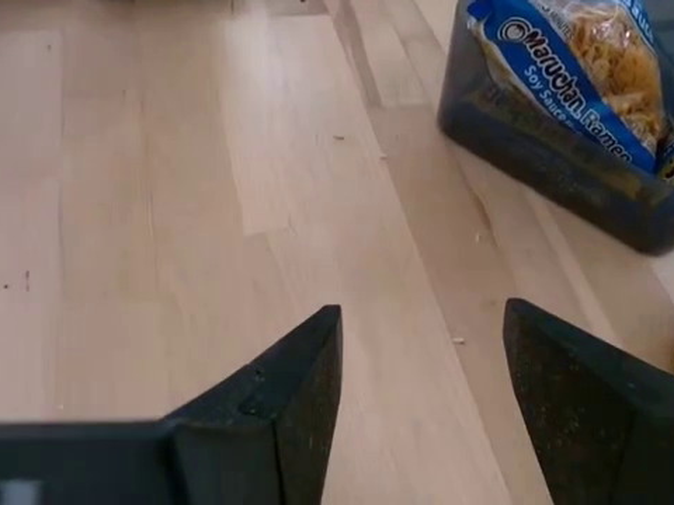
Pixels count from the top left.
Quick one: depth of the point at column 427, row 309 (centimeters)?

Roughly 25 centimeters

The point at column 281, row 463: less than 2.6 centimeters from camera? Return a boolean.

False

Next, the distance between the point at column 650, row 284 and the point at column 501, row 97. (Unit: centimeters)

Roughly 15 centimeters

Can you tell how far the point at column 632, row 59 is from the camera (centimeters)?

Roughly 22 centimeters

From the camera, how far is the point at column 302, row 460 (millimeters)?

Roughly 72 millimeters

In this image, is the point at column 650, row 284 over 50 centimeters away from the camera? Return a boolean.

False

